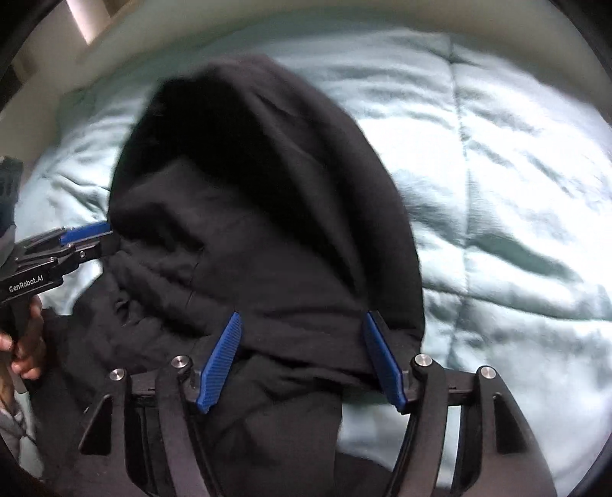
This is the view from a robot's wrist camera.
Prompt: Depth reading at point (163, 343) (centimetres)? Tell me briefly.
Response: The depth at point (163, 343) is 11.6 cm.

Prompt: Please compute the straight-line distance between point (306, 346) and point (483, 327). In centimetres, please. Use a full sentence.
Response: The actual distance between point (306, 346) and point (483, 327) is close to 8.9 cm.

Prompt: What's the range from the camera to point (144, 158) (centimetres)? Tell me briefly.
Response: Point (144, 158) sits 15.0 cm from the camera.

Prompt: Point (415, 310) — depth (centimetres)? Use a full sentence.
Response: From where the picture was taken, point (415, 310) is about 10.2 cm away.

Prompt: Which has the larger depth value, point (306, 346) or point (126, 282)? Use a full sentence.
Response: Between point (306, 346) and point (126, 282), the one lying at greater depth is point (126, 282).

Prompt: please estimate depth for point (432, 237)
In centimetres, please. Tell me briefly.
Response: Along the camera's viewing axis, point (432, 237) is 11.7 cm out.

